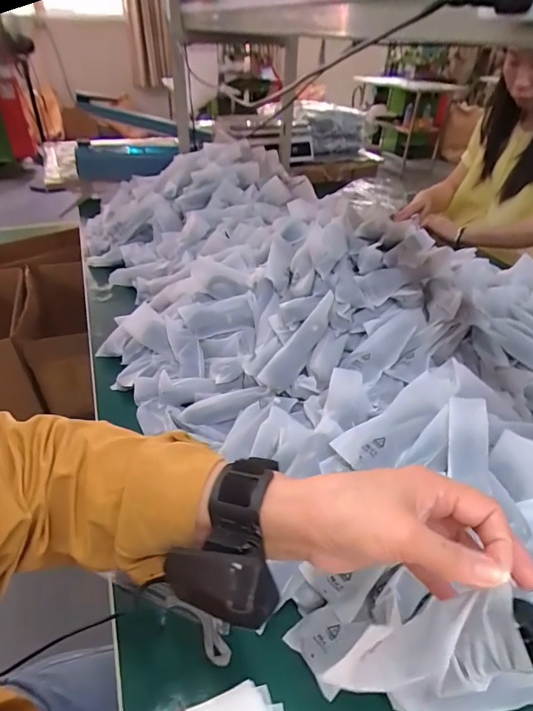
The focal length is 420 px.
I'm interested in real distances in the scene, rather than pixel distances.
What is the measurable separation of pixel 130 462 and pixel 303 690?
25.7 cm

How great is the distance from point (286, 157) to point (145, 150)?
46.1 cm

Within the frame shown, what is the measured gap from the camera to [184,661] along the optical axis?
0.365 meters

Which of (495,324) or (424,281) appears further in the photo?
(424,281)

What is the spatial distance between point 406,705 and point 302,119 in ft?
5.211

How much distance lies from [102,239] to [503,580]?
109.6 centimetres

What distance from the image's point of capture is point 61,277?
5.938 ft

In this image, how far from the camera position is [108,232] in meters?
1.082

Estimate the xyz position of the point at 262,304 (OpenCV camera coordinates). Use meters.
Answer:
(-0.007, -0.079, 0.667)

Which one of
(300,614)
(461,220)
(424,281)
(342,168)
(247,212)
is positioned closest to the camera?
(300,614)

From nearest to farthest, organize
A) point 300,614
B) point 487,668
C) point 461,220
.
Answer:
1. point 487,668
2. point 300,614
3. point 461,220

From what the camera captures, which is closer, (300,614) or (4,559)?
(4,559)

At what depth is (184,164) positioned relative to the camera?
43.83 inches

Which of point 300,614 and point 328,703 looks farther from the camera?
point 300,614

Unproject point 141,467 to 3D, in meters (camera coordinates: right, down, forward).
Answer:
(-0.081, 0.073, 0.269)

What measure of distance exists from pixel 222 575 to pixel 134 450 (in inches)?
4.03

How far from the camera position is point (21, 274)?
1.624 m

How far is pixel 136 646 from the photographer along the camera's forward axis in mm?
374

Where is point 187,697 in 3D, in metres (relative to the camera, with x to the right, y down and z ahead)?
(-0.067, 0.289, 0.343)

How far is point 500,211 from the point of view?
1.128m

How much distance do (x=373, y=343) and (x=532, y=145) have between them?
33.59 inches

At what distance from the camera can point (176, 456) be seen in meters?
0.272

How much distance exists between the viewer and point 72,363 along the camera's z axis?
1410 millimetres
